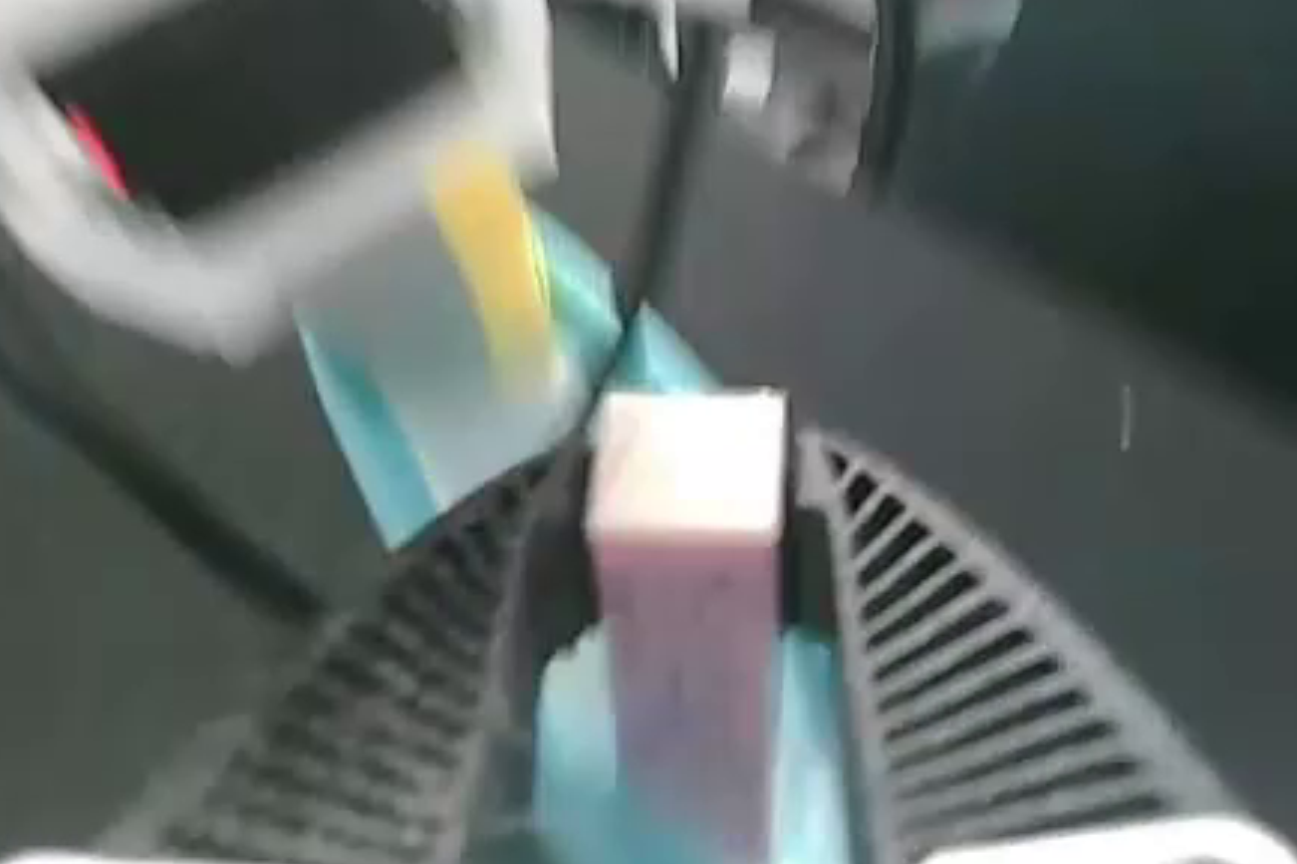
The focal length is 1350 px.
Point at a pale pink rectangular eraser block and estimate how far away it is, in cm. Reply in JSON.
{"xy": [688, 665], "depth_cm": 12.9}
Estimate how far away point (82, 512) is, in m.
0.386
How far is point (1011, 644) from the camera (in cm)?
9.8
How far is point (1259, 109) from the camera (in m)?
0.729
